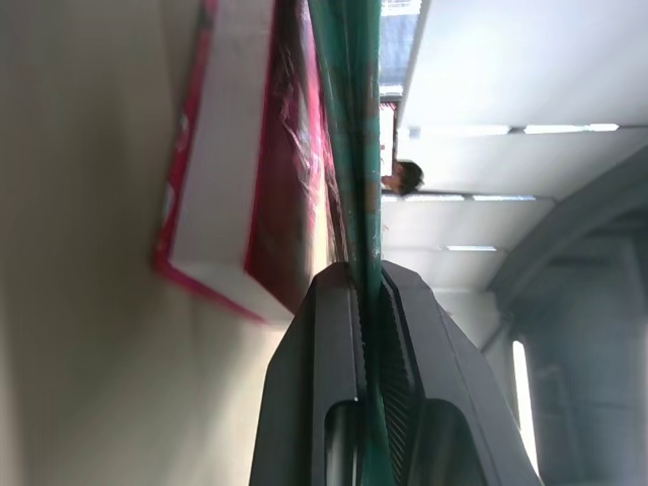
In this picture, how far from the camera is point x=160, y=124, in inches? About 4.2 in.
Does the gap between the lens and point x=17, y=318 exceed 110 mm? no
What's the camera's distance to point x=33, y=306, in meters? Depth: 0.073 m.
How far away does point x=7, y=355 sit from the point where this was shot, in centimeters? It's 6.8 cm away.
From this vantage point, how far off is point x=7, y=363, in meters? Looks like 0.068 m.
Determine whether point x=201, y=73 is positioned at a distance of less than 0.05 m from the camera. no
